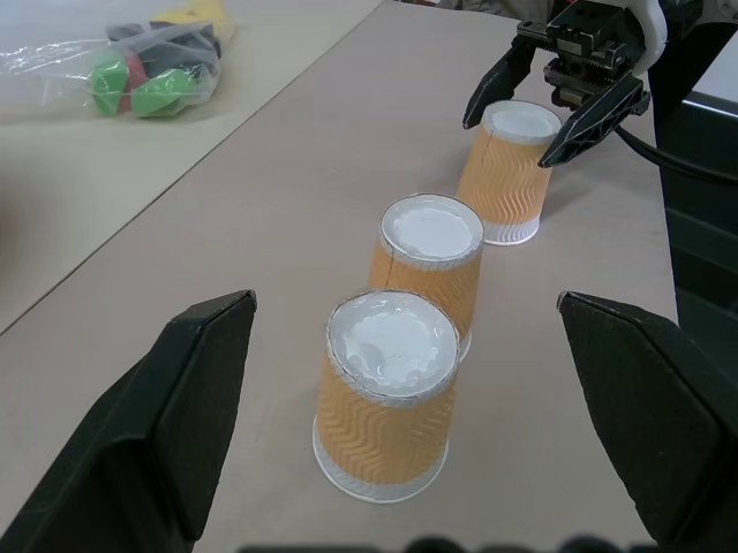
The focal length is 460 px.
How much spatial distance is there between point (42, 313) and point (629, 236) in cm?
41.4

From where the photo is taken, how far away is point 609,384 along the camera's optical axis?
8.5cm

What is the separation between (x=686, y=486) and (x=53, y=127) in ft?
1.743

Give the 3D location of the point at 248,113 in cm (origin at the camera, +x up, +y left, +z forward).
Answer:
(16.5, 12.2, 45.5)

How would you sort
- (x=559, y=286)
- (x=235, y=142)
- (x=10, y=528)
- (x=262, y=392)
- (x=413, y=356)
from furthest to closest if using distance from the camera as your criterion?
(x=235, y=142) > (x=559, y=286) > (x=262, y=392) > (x=413, y=356) > (x=10, y=528)

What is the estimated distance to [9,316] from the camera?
0.907 ft

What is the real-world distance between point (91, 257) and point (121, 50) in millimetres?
251

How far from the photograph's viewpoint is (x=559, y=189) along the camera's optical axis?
388mm

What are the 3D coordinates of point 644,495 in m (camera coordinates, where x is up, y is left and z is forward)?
(-0.036, -0.045, 0.075)

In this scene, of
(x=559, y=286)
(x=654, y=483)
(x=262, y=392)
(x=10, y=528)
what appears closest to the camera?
(x=10, y=528)

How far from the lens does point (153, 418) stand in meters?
0.059

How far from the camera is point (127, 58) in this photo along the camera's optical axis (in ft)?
1.430

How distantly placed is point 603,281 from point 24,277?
39.4 centimetres

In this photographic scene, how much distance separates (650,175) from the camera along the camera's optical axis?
1.339 feet

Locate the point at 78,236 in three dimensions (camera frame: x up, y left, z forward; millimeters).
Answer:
(30, 212, 328)

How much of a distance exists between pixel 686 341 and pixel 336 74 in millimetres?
523

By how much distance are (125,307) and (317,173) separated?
187 mm

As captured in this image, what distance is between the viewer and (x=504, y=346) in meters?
0.275

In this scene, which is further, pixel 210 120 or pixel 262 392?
pixel 210 120

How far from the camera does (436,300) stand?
22.3 cm

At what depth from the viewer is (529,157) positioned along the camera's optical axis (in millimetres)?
300

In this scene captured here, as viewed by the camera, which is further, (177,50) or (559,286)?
(177,50)

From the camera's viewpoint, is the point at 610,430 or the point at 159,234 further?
the point at 159,234
